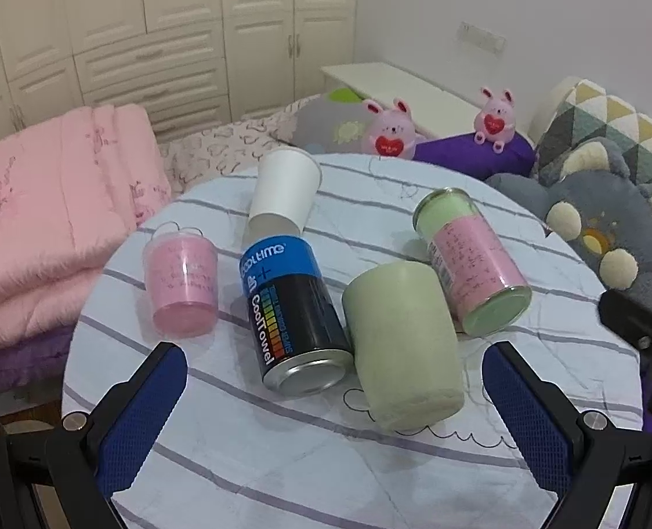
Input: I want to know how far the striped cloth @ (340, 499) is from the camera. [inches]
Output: 7.8 inches
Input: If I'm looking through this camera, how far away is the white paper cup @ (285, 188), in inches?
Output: 13.4 inches
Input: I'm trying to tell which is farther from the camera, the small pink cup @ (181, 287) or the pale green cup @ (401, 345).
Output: the small pink cup
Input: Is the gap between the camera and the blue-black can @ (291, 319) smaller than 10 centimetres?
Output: nope
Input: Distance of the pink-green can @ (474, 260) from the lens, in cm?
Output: 27.4 centimetres
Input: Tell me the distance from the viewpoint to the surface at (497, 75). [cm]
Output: 113.0 centimetres
